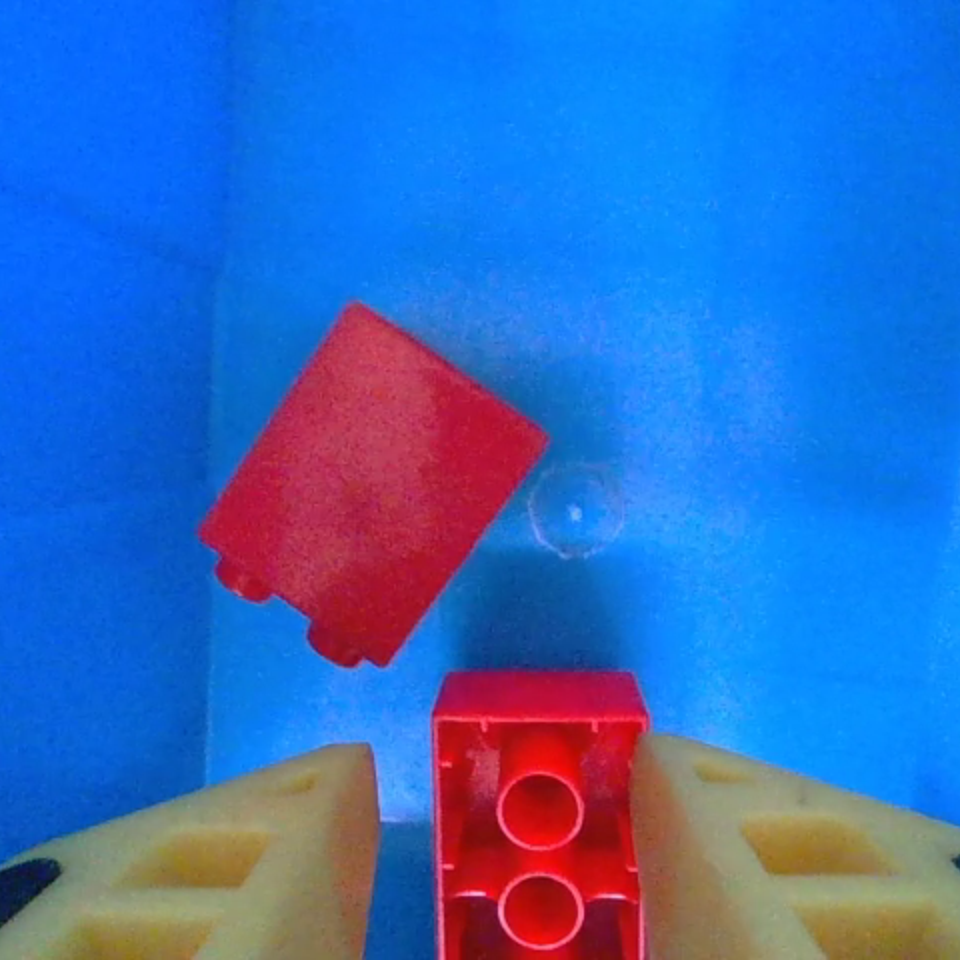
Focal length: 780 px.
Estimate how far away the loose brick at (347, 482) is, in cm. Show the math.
Physical size ≈ 3.3 cm
Edges: (267, 425), (461, 563)
Apparent size = √((461 - 267)² + (563 - 425)²) = 238 px
Distance from the camera = focal length · physical size / apparent size = 780 · 3.3 / 238 = 10.8 cm
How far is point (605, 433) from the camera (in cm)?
13.1
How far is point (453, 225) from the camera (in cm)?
12.9
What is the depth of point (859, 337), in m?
0.127
